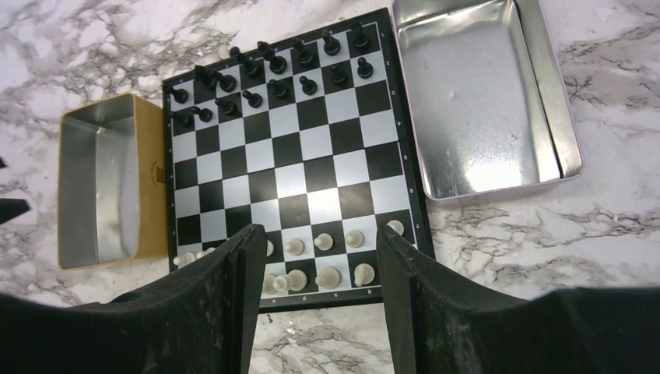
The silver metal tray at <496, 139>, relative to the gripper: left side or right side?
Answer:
right
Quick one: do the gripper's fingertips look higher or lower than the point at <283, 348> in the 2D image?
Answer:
higher
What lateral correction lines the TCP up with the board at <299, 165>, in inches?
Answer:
1.1 inches to the left
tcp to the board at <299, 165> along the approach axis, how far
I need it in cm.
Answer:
15.5 centimeters
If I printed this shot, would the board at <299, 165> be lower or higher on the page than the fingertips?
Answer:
higher
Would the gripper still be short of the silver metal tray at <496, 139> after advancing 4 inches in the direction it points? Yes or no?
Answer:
yes
